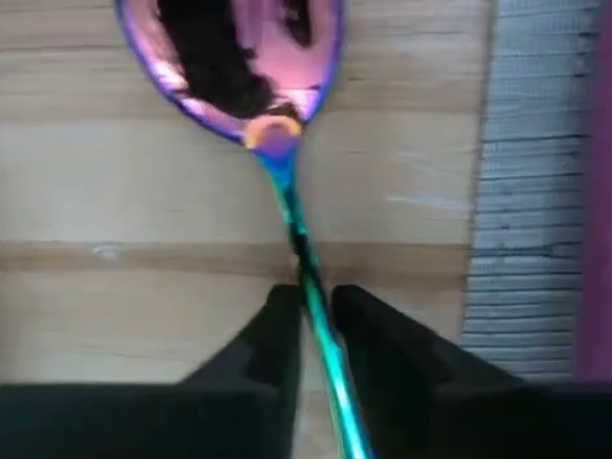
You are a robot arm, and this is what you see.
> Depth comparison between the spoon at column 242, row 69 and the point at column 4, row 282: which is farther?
point at column 4, row 282
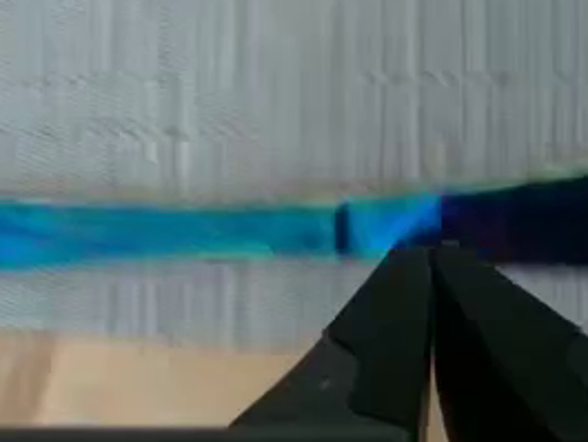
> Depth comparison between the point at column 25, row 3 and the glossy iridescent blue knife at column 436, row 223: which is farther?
point at column 25, row 3
